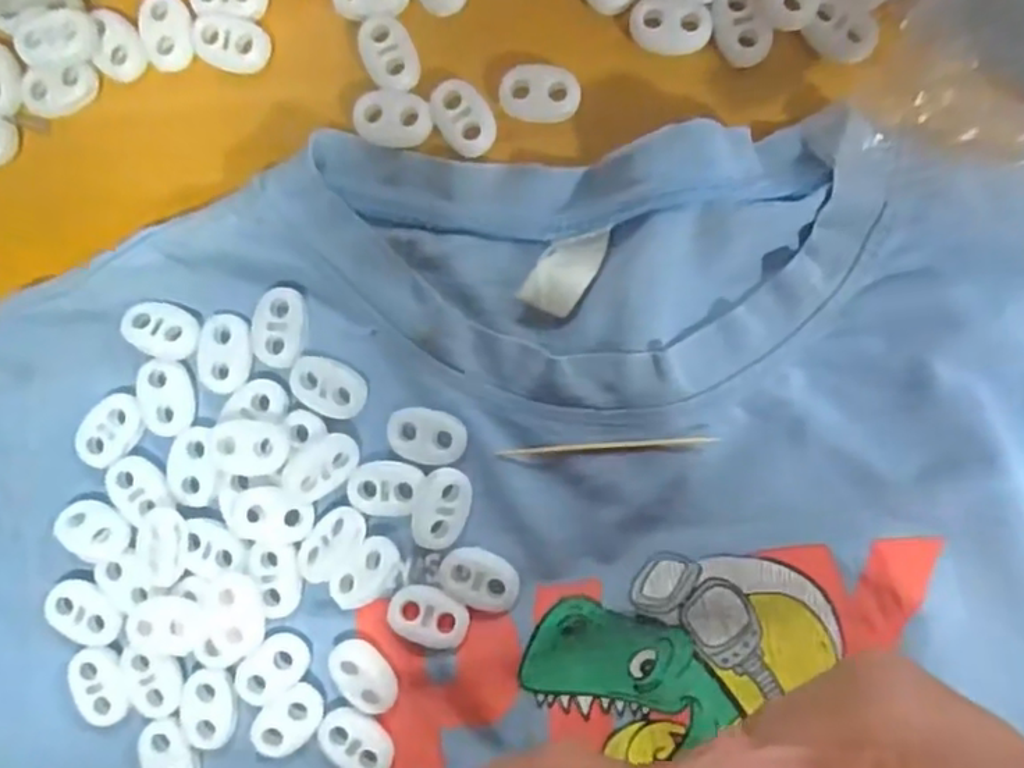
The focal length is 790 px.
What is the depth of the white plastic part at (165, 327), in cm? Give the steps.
Edge pixels: (119, 330), (200, 330)
Actual span ≈ 2.2 cm
Span in pixels = 200 - 119 = 81 px
Depth = focal length · actual span / span in pixels = 790 · 2.2 / 81 = 21.5 cm
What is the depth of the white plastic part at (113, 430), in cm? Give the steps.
Edge pixels: (79, 457), (137, 400)
Actual span ≈ 2.3 cm
Span in pixels = √((137 - 79)² + (457 - 400)²) = 81 px
Depth = focal length · actual span / span in pixels = 790 · 2.3 / 81 = 22.4 cm
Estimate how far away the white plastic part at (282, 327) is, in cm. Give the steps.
Edge pixels: (282, 286), (275, 368)
Actual span ≈ 2.3 cm
Span in pixels = √((282 - 275)² + (368 - 286)²) = 82 px
Depth = focal length · actual span / span in pixels = 790 · 2.3 / 82 = 22.2 cm
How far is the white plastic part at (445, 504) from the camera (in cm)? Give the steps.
Edge pixels: (455, 468), (428, 549)
Actual span ≈ 2.3 cm
Span in pixels = √((455 - 428)² + (549 - 468)²) = 85 px
Depth = focal length · actual span / span in pixels = 790 · 2.3 / 85 = 21.4 cm
